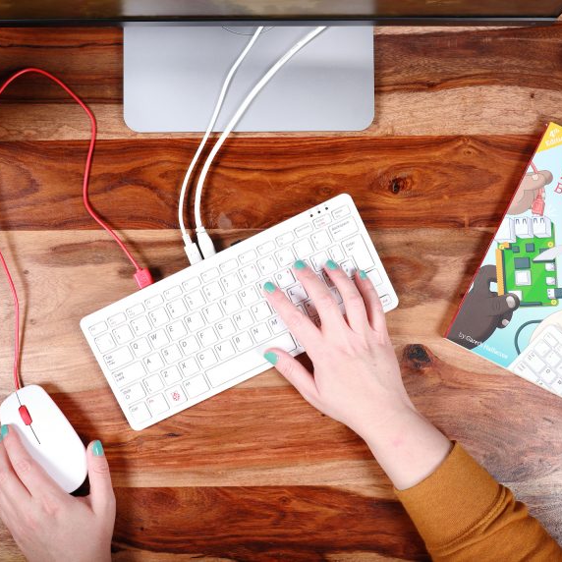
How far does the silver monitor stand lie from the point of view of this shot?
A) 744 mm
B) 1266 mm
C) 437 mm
A) 744 mm
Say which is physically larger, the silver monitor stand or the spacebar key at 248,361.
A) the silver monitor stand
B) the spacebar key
A) the silver monitor stand
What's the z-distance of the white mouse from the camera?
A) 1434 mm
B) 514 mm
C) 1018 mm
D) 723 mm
D) 723 mm
